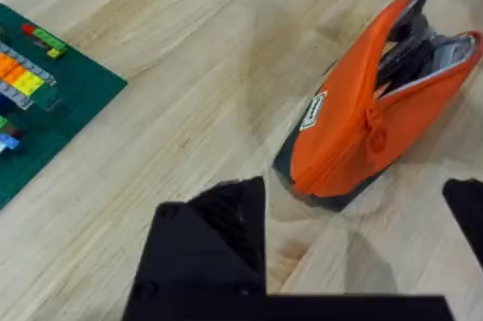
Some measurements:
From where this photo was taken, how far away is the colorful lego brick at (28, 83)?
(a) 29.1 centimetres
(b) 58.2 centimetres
a
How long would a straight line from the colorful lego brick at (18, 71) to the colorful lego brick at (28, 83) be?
1.2 centimetres
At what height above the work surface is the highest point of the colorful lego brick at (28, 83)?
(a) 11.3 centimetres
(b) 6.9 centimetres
b
